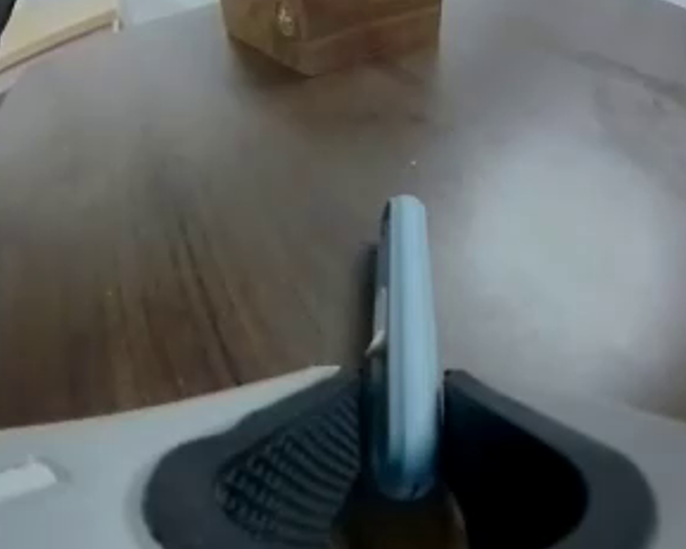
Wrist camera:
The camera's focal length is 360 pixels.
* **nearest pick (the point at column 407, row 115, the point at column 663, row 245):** the point at column 663, row 245
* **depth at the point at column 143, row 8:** 124.2 cm
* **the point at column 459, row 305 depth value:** 13.7 cm
